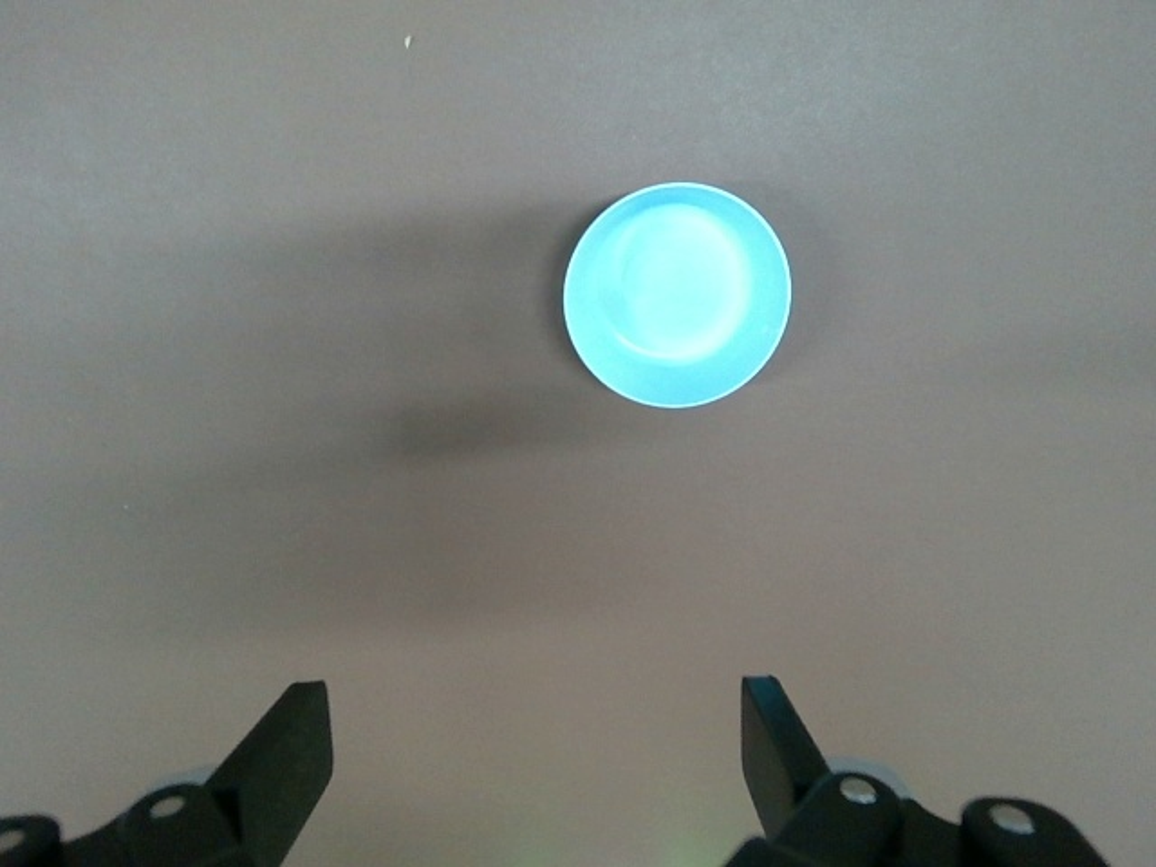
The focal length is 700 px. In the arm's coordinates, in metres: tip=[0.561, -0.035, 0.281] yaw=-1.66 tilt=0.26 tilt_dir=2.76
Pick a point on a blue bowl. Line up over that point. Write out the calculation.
Blue bowl: at (676, 302)
Where the gripper would land: (595, 366)
Offset right in the picture ≈ 0.048 m
Offset up in the picture ≈ 0.038 m
Picture right, in the arm's axes = (cos(yaw), sin(yaw)) = (cos(-1.66), sin(-1.66)) = (-0.089, -0.996)
Picture up, in the arm's axes = (-sin(yaw), cos(yaw)) = (0.996, -0.089)
Move = offset right × picture right + offset up × picture up = 0.048 × (-0.089, -0.996) + 0.038 × (0.996, -0.089) = (0.034, -0.051) m
New position = tip + move = (0.561, -0.035) + (0.034, -0.051) = (0.595, -0.086) m
Length of the move = √(0.034² + (-0.051)²) = 0.061 m
Lined up to begin with (within 0.02 m)? 0.061 ≥ 0.02, so no
